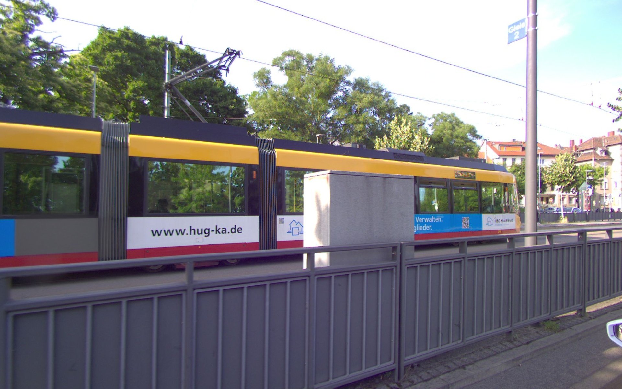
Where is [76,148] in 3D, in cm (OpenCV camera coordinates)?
(-474, -92, 639)

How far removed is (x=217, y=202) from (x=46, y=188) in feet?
10.8

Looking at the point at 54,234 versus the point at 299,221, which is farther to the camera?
the point at 54,234

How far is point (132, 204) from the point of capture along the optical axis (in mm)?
6812

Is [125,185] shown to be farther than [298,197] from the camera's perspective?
Yes

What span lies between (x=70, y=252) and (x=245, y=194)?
3756 mm

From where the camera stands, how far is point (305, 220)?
91.5 inches

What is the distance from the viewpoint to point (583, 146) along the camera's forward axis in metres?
77.3

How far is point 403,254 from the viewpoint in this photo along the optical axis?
9.74 m

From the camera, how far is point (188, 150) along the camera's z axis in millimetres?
7463

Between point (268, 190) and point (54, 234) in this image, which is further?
point (268, 190)

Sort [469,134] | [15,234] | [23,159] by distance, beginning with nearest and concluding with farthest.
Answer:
[15,234]
[23,159]
[469,134]

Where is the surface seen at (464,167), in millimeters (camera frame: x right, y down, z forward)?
(5884, -1091, 12443)

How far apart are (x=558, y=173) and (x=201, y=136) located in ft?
96.5

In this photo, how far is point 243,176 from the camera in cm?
796

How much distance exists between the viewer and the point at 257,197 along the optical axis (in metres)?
8.35

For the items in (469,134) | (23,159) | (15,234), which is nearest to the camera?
(15,234)

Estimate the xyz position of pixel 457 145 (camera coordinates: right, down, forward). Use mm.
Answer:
(14058, -4840, 31054)

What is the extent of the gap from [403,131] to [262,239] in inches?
465

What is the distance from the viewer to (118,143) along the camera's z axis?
6.83 meters

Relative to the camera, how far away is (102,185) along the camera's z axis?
261 inches

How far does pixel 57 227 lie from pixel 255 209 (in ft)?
13.3

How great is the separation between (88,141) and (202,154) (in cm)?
224
